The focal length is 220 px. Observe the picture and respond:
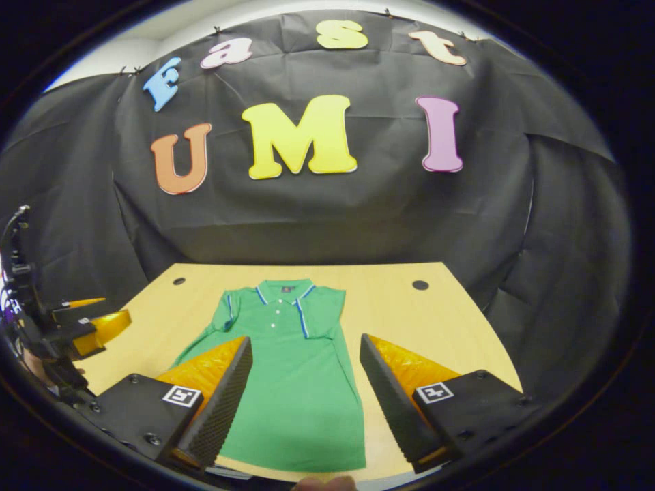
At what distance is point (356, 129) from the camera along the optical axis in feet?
1.98

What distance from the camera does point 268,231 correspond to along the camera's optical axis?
2.405 ft

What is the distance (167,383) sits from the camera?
5.6 cm

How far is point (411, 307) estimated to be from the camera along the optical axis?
0.53 metres

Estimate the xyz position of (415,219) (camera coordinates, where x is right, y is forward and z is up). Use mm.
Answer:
(303, 707, 102)

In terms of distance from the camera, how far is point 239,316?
501 millimetres

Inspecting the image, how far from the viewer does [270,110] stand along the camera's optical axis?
0.58 m

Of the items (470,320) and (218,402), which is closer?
(218,402)

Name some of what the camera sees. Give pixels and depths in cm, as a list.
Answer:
- pale wooden table (411,314): 50.8 cm

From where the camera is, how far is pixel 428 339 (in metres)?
0.42

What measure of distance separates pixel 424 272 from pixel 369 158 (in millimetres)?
463

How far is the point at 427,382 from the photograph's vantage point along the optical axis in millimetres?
78

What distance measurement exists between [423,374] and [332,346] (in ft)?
1.22

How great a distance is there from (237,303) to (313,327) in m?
0.23

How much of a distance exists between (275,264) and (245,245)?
138mm

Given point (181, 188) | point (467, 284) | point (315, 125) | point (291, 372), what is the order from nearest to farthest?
1. point (291, 372)
2. point (315, 125)
3. point (181, 188)
4. point (467, 284)

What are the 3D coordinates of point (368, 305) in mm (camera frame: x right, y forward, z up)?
(112, 553, -179)

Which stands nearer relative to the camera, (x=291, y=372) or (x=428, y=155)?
(x=291, y=372)
